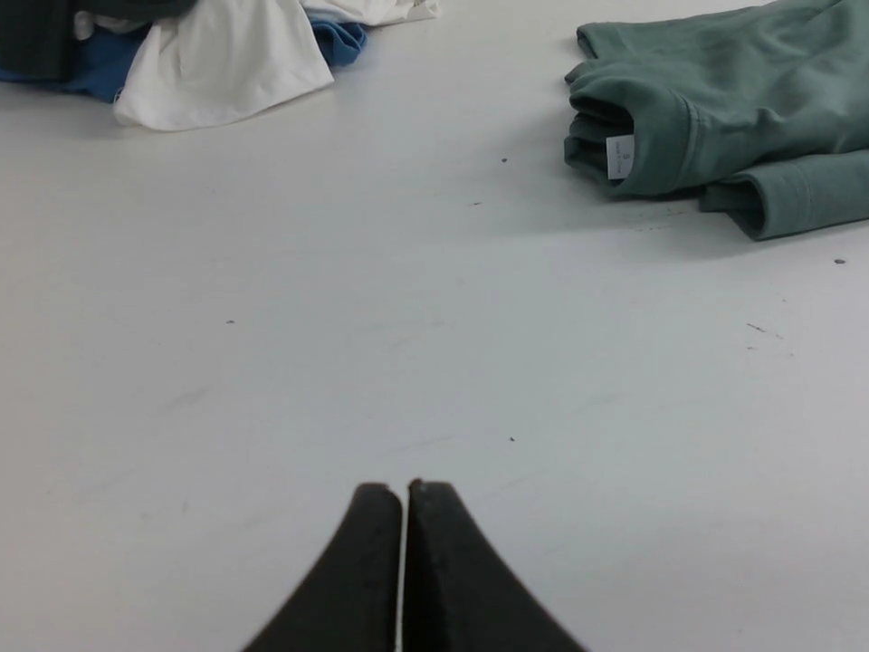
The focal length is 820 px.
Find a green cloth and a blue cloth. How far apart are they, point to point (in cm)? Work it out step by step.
Green cloth: pixel (787, 100), depth ≈ 40.1 cm
Blue cloth: pixel (340, 37), depth ≈ 55.6 cm
Gap in the image plane ≈ 24.3 cm
Depth gap = 55.6 - 40.1 = 15.5 cm
Total distance = sqrt(gap in the image plane^2 + depth gap^2) = sqrt(24.3^2 + 15.5^2) = 28.8 cm
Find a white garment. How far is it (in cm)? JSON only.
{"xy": [227, 60], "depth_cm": 53.3}
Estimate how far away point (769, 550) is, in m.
0.252
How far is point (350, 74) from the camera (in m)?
0.565
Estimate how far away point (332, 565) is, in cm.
8.9
